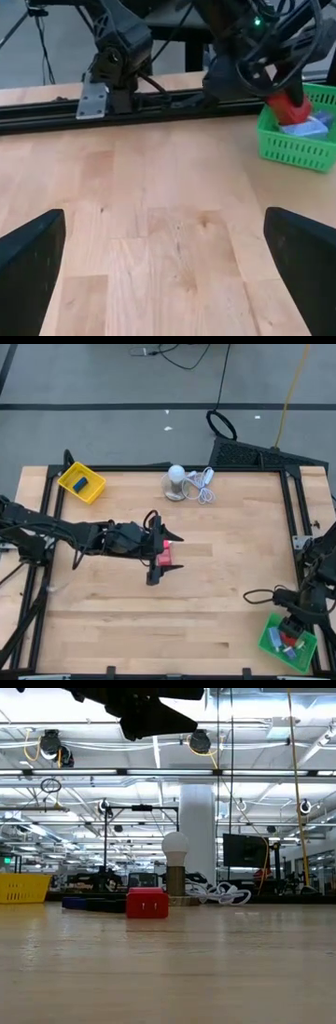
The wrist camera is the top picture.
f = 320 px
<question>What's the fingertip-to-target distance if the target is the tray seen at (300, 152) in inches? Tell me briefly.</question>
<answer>14.8 in, roughly.</answer>
